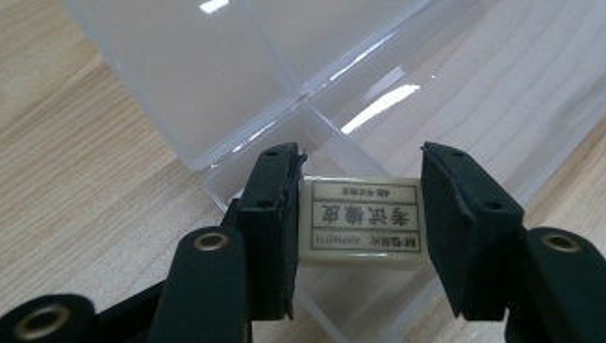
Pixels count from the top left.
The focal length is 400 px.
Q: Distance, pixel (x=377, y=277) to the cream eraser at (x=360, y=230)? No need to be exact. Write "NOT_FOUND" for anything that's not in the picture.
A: About 3 cm
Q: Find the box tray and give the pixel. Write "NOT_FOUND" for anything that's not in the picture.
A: (x=519, y=71)
